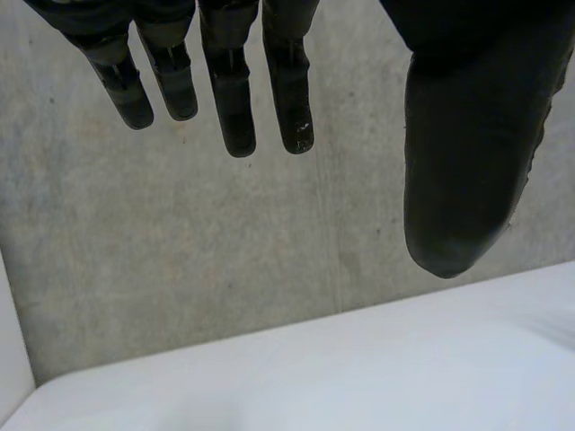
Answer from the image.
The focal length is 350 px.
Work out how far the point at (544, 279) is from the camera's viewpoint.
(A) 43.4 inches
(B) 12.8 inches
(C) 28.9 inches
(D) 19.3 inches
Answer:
C
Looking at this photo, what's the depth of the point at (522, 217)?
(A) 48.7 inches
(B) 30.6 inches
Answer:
B
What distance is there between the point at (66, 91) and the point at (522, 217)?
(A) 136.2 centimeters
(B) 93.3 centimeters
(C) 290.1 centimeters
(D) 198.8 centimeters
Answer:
B
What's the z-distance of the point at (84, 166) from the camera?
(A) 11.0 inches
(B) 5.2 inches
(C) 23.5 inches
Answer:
C
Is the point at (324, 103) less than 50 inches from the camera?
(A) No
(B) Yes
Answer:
B
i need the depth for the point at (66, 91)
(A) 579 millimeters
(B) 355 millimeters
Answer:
A
